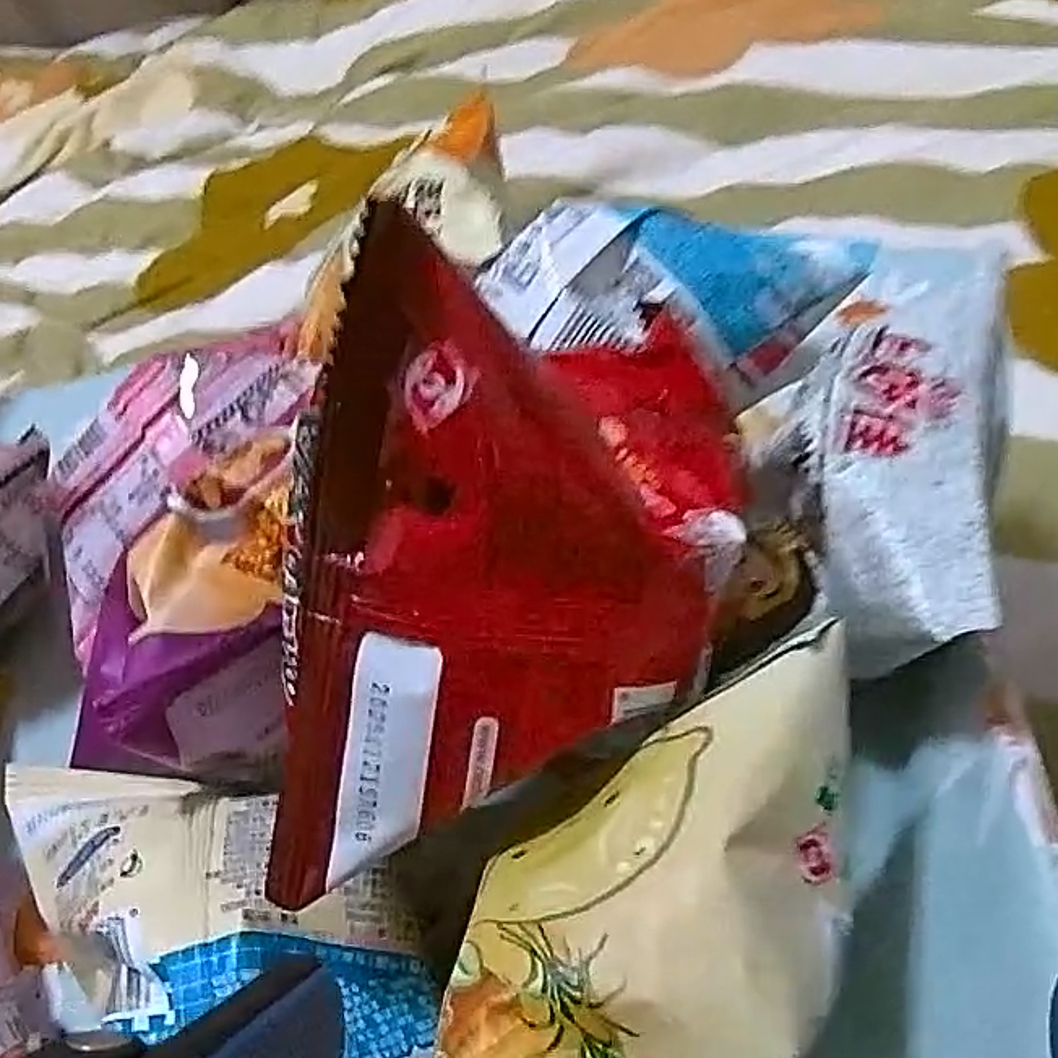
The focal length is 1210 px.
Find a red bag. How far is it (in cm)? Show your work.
Pixel: (487, 599)
Endpoints: (288, 552), (702, 576)
Span in the image = sqrt((702 - 288)**2 + (576 - 552)**2) = 415 px
Actual span ~ 7.3 cm
Distance = focal length * actual span / span in the image = 1210 * 7.3 / 415 = 21.3 cm
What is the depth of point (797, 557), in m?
0.25
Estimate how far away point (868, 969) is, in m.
0.23
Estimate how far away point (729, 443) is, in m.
0.25
